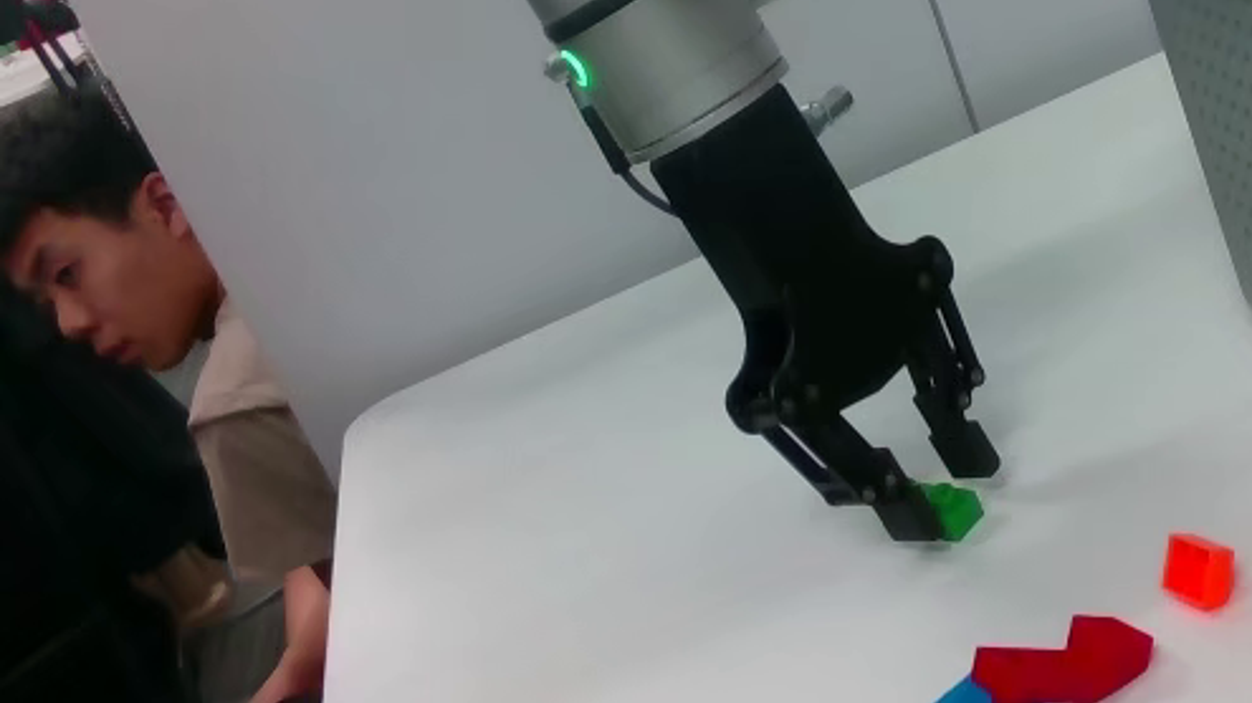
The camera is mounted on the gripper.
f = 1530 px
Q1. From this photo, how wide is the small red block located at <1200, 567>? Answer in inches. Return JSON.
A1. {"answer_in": 0.7}

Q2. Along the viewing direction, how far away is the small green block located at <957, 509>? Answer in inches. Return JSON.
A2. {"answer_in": 19.6}

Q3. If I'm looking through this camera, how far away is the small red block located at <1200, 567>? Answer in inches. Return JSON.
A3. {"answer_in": 16.8}

